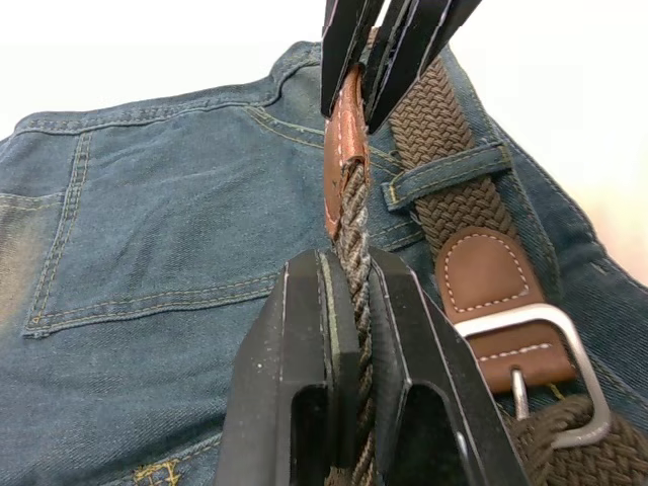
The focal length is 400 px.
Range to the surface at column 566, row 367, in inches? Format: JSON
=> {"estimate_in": 5.0}
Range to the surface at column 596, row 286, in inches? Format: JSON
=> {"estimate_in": 6.4}
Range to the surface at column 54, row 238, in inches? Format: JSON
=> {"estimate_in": 9.4}
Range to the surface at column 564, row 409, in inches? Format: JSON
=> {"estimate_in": 4.8}
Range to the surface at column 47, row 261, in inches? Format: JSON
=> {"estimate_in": 9.1}
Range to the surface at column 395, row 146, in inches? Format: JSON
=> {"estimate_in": 7.5}
